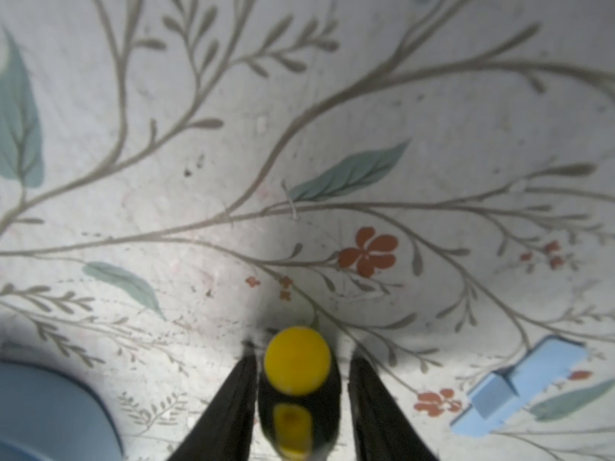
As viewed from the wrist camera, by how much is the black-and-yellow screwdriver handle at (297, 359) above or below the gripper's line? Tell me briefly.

Around 2.1 centimeters up, I think.

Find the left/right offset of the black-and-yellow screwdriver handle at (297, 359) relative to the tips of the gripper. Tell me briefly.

0.3 centimeters to the left.

